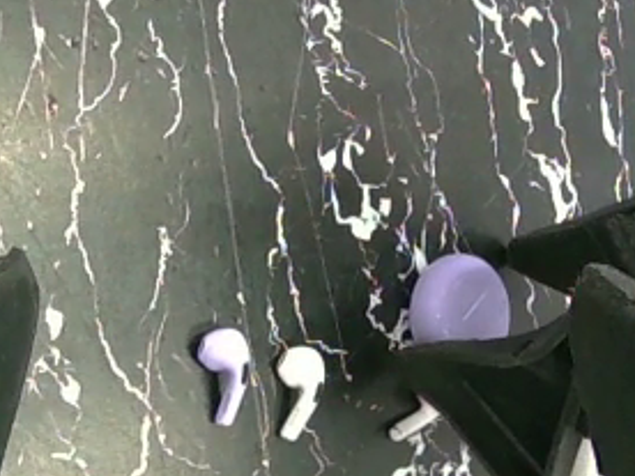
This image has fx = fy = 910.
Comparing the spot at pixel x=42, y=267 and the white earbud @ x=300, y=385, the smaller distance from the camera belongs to the spot at pixel x=42, y=267.
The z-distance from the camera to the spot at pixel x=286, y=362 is 32.7 cm.
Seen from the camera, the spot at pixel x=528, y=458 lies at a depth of 32.0 cm.
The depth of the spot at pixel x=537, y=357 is 29.0 cm.
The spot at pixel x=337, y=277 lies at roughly 35.0 cm from the camera.
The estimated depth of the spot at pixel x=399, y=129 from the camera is 37.5 cm.
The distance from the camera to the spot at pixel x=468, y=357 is 31.9 cm.
